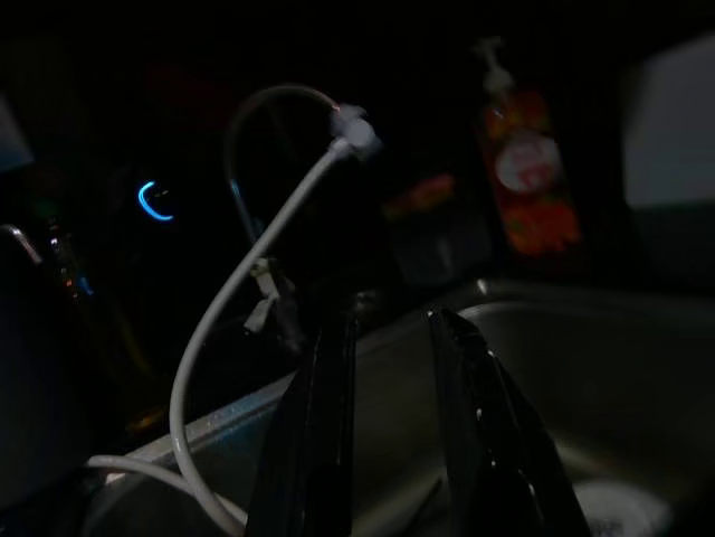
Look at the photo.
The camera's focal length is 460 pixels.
The estimated depth of the spot at (603, 499) from the camera is 0.432 m.
The estimated depth of the spot at (479, 299) from the camera is 0.616 m.
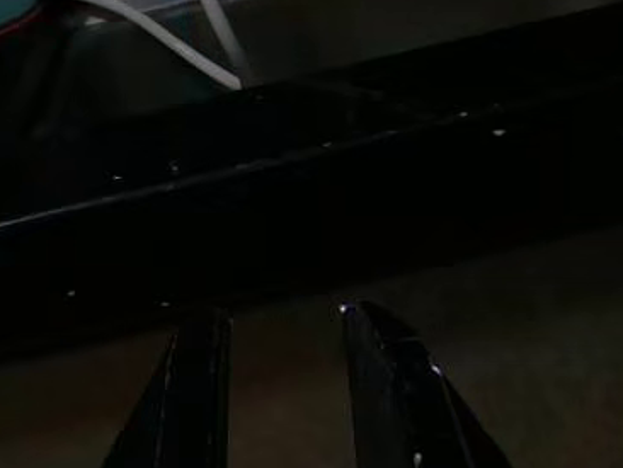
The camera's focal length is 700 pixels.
The estimated depth of the spot at (520, 436) from the camera is 0.325 m.
The estimated depth of the spot at (531, 402) from the camera is 0.315 m.
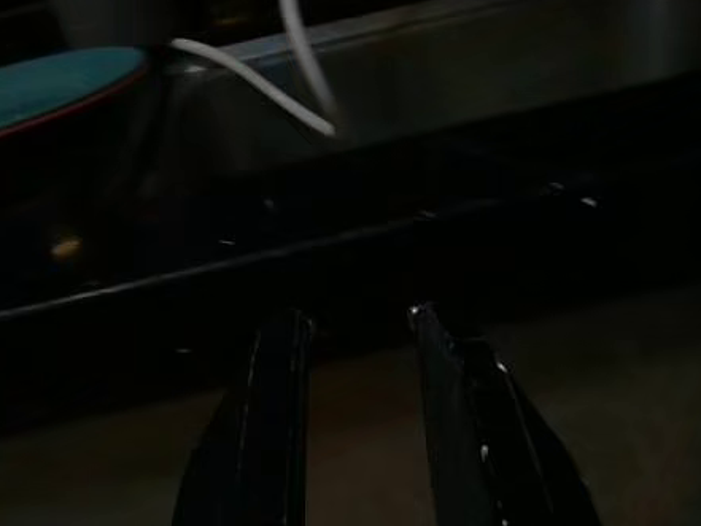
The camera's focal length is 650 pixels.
The estimated depth of the spot at (439, 134) from the camera is 0.264 m.
The estimated depth of the spot at (433, 142) from the camera is 0.256 m.
